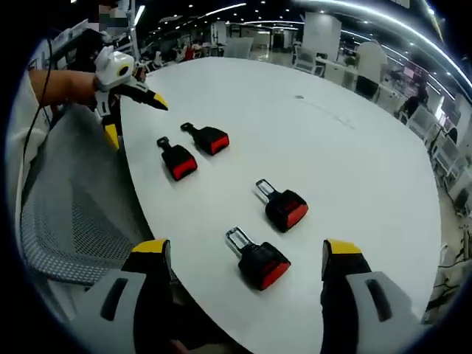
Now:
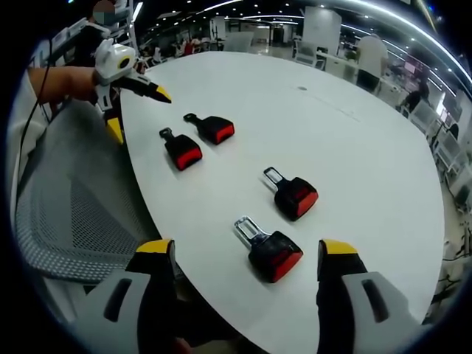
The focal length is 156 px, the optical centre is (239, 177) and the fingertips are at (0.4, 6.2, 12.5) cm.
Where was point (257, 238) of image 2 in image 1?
[247, 248]
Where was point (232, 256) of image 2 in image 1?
[224, 264]
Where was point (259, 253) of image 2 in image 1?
[248, 262]
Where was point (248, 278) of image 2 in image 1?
[239, 285]
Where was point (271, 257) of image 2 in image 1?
[260, 266]
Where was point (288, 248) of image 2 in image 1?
[276, 259]
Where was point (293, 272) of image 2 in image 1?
[281, 281]
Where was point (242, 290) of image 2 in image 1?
[232, 297]
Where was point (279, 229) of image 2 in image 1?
[267, 240]
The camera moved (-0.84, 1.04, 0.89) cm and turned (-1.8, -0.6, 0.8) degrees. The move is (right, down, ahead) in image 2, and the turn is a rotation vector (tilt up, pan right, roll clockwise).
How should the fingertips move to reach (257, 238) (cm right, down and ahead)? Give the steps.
Match in image 1: (247, 248)
Lens distortion: small
With the camera's turn undone = (247, 248) rotated by (1.8, 0.6, -0.8) degrees = (249, 242)
Shift in x = 249 - 257 = -8 px, too small to triangulate
Estimated depth ≈ 18.7 cm
Right of the camera ≈ 2.3 cm
Down from the camera ≈ 7.8 cm
From the fingertips = (right, down, depth) - fingertips = (2.3, 7.8, 18.7) - (0.4, 6.2, 12.5) = (1.9, 1.6, 6.2) cm
Would closing now pinch that exact spot? no
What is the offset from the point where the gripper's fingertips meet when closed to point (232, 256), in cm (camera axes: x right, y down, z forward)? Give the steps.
Match in image 1: (224, 264)
Lens distortion: too large to triangulate
Estimated depth ≈ 17.8 cm
Right of the camera ≈ -0.9 cm
Down from the camera ≈ 9.9 cm
From the fingertips = (right, down, depth) - fingertips = (-0.9, 9.9, 17.8) - (0.4, 6.2, 12.5) = (-1.3, 3.7, 5.3) cm
Would closing now pinch that exact spot? no
